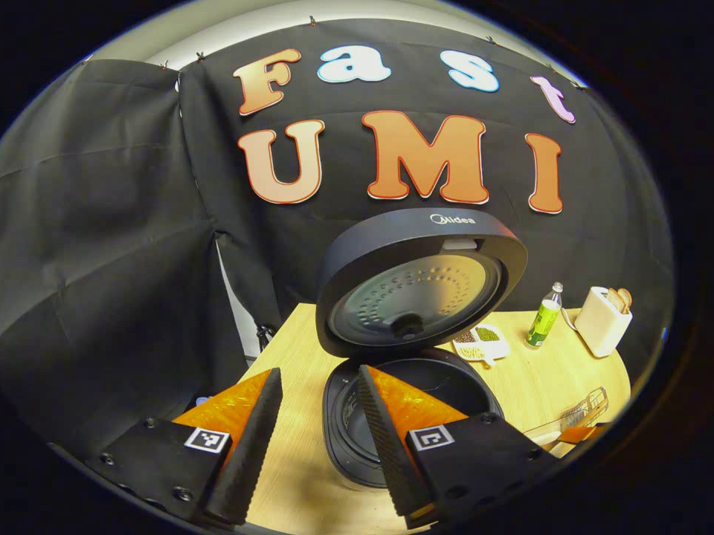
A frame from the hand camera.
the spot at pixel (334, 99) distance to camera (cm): 57.1
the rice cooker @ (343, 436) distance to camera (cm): 19.8
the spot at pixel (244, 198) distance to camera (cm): 85.9
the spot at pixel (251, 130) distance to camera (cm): 67.4
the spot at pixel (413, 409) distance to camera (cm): 9.1
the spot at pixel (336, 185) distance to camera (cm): 70.2
